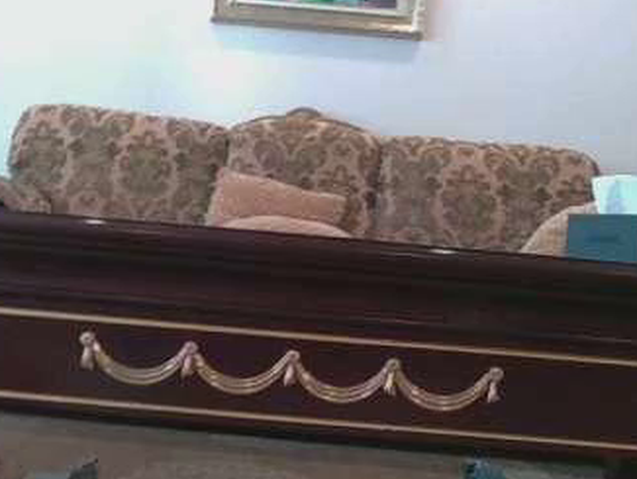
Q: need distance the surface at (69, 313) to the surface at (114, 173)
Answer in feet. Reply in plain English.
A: The direct distance between the surface at (69, 313) and the surface at (114, 173) works out to 6.2 feet.
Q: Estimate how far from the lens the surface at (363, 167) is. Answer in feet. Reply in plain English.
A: The distance between the camera and the surface at (363, 167) comes out to 9.0 feet.
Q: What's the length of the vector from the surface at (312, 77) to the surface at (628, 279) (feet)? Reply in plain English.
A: As the crow flies, the surface at (312, 77) to the surface at (628, 279) is 7.6 feet.
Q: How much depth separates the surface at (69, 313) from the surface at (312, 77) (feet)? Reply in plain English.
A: Taking the surface at (69, 313) as the reference, the surface at (312, 77) is farther away by 7.3 feet.
